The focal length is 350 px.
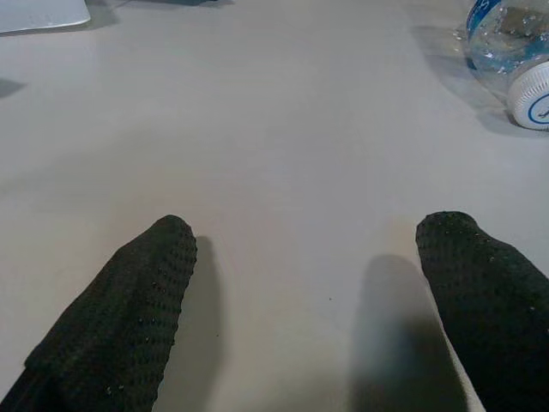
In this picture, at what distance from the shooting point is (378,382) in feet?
0.269

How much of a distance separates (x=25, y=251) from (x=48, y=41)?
14.4 cm

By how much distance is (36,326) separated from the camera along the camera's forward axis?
0.081 metres

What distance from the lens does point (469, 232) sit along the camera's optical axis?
7.9 cm

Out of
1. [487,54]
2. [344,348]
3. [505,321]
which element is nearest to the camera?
[505,321]

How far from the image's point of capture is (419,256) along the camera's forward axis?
0.108m

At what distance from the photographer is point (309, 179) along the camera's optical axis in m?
0.129

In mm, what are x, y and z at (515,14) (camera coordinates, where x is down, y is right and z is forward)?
(-99, 126, 183)

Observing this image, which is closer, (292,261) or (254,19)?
(292,261)

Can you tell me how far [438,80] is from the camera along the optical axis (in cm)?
19.4

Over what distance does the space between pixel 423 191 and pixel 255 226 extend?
64 mm

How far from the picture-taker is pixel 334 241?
0.110 m

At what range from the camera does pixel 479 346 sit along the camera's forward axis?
0.070 metres

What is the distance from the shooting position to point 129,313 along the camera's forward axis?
0.060 meters

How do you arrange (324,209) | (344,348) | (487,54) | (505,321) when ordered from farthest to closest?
(487,54) > (324,209) > (344,348) > (505,321)

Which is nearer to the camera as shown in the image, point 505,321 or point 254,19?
point 505,321

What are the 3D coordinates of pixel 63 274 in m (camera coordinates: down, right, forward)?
(0.019, -0.058, 0.094)

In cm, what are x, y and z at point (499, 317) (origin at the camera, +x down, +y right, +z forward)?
(2.1, 4.1, 6.4)

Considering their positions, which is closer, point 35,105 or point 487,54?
point 35,105

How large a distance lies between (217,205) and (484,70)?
18.1 cm

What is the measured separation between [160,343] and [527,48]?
0.716ft

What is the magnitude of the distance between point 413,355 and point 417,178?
0.229 feet

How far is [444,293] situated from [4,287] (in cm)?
11.3
